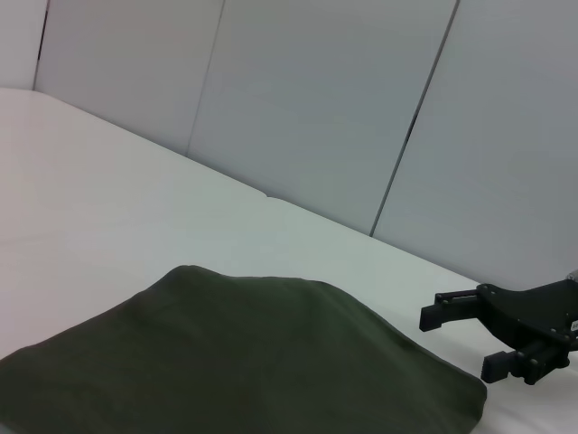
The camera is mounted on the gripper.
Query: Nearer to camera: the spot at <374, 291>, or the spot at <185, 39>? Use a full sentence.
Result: For the spot at <374, 291> versus the spot at <185, 39>, closer to the camera is the spot at <374, 291>.
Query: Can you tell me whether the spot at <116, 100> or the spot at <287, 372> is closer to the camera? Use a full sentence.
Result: Comparing the spot at <116, 100> with the spot at <287, 372>, the nearer to the camera is the spot at <287, 372>.
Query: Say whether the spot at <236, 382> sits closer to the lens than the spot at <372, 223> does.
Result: yes
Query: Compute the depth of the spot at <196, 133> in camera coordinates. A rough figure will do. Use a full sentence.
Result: The spot at <196, 133> appears at a camera distance of 1.02 metres.
